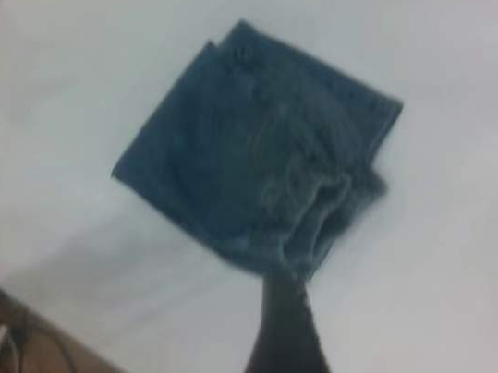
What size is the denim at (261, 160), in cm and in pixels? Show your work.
True size ≈ 25.0 cm
Edges: (203, 243), (329, 67)
Apparent size = √((329 − 203)² + (243 − 67)²) = 216 px
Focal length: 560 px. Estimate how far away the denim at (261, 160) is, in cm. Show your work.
Distance = focal length × true size / apparent size = 560 × 25.0 / 216 = 64.8 cm
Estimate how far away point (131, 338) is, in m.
0.602
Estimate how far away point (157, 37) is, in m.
0.741
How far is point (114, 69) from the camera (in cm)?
74.0
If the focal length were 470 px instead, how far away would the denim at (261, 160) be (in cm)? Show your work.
Distance = focal length × true size / apparent size = 470 × 25.0 / 216 = 54.4 cm
